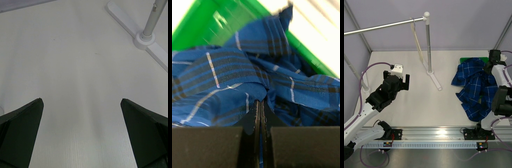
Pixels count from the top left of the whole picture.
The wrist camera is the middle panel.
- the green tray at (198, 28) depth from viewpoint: 29 centimetres
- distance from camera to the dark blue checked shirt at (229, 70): 15 centimetres
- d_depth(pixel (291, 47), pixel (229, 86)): 6 centimetres
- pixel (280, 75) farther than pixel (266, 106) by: 4 centimetres
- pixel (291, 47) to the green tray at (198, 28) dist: 20 centimetres
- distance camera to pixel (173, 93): 16 centimetres
